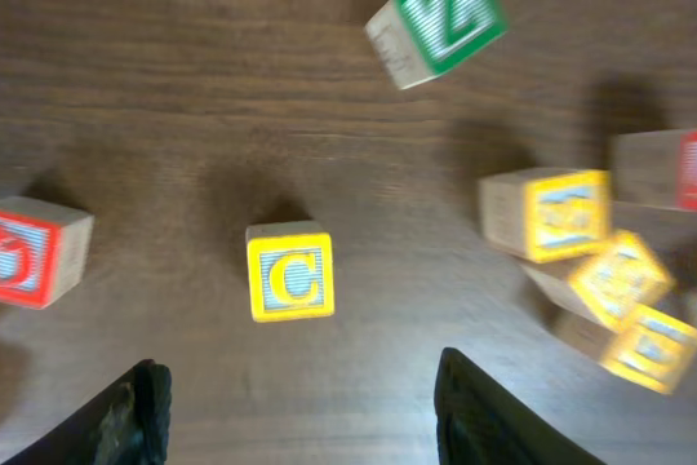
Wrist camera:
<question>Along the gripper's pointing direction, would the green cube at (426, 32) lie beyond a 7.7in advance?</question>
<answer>No.</answer>
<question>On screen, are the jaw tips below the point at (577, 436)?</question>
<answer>No.</answer>
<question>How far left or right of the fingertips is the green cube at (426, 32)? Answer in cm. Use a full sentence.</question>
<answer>With respect to the gripper tips, the lateral displacement of the green cube at (426, 32) is 4.8cm to the right.</answer>
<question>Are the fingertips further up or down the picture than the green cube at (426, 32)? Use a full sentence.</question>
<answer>In the picture, the fingertips appear further down.</answer>
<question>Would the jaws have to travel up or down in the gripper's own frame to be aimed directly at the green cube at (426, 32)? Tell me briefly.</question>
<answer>Go up.</answer>
